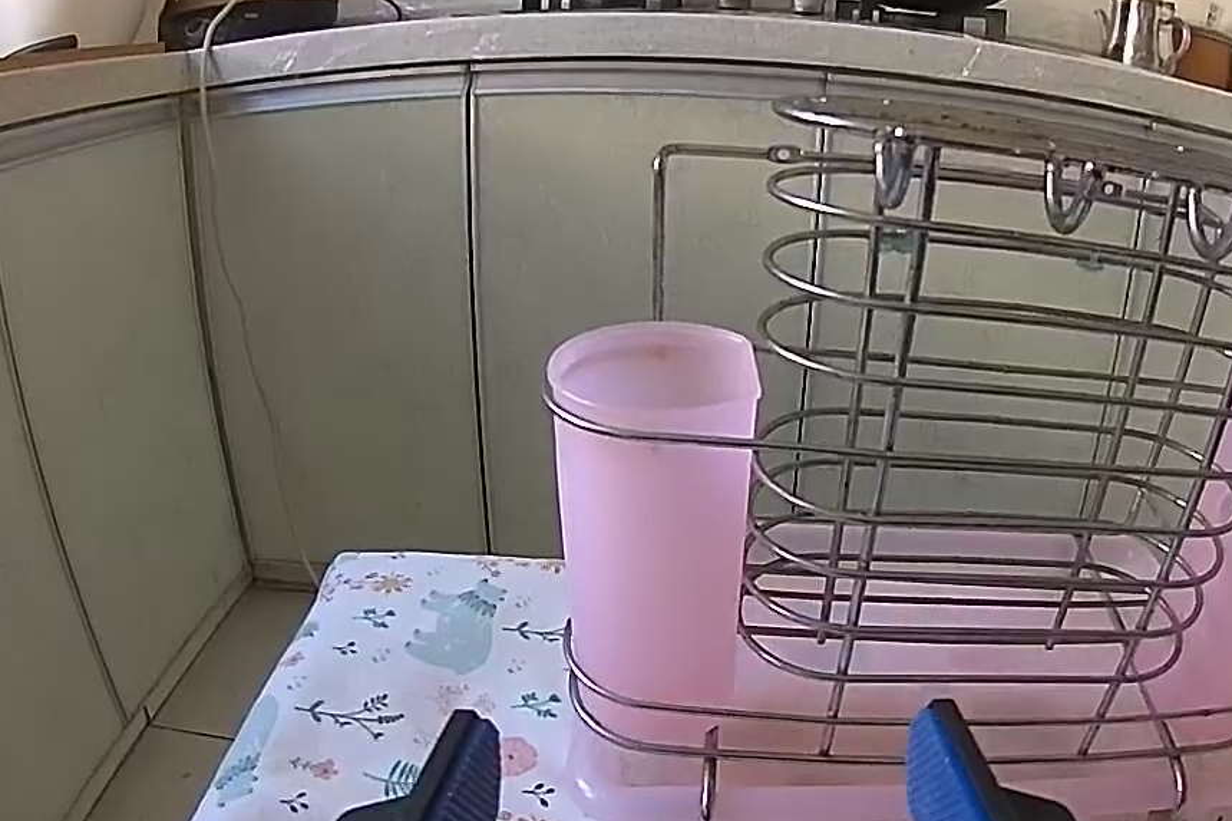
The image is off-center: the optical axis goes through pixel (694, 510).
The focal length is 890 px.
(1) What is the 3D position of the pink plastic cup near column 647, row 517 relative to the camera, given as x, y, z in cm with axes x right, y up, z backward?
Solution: (-1.4, -0.6, -23.8)
